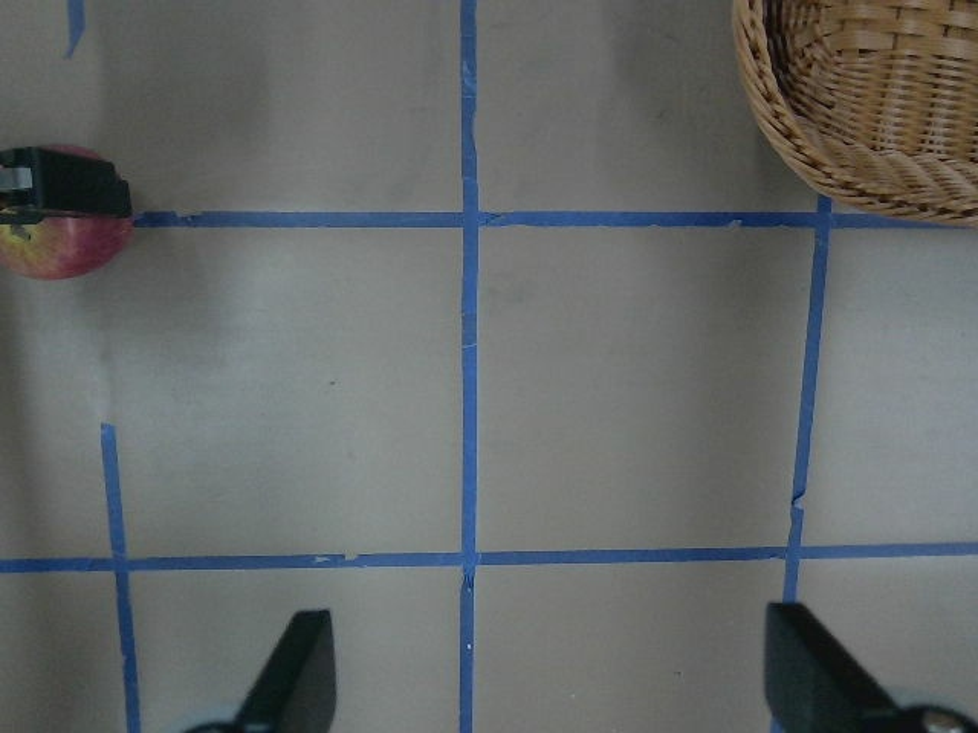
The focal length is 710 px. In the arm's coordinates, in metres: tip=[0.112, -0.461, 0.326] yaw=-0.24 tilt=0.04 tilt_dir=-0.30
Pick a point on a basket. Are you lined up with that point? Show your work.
Basket: pixel (861, 87)
Going straight down, the gripper lands at: (490, 396)
Offset right in the picture ≈ 0.238 m
Offset up in the picture ≈ 0.194 m
Picture right, in the arm's axes = (cos(yaw), sin(yaw)) = (cos(-0.24), sin(-0.24)) = (0.971, -0.238)
Picture up, in the arm's axes = (-sin(yaw), cos(yaw)) = (0.238, 0.971)
Move = offset right × picture right + offset up × picture up = 0.238 × (0.971, -0.238) + 0.194 × (0.238, 0.971) = (0.277, 0.132) m
New position = tip + move = (0.112, -0.461) + (0.277, 0.132) = (0.389, -0.329) m
Distance to move = √(0.277² + 0.132²) = 0.307 m
Lined up (within 0.02 m)? 0.307 ≥ 0.02, so no
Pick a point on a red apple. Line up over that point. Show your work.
Red apple: pixel (58, 248)
Going straight down, the gripper lands at: (490, 396)
Offset right in the picture ≈ -0.246 m
Offset up in the picture ≈ 0.104 m
Picture right, in the arm's axes = (cos(yaw), sin(yaw)) = (cos(-0.24), sin(-0.24)) = (0.971, -0.238)
Picture up, in the arm's axes = (-sin(yaw), cos(yaw)) = (0.238, 0.971)
Move = offset right × picture right + offset up × picture up = -0.246 × (0.971, -0.238) + 0.104 × (0.238, 0.971) = (-0.214, 0.160) m
New position = tip + move = (0.112, -0.461) + (-0.214, 0.160) = (-0.102, -0.301) m
Distance to move = √((-0.214)² + 0.160²) = 0.267 m
Lined up before moving (within 0.02 m)? 0.267 ≥ 0.02, so no
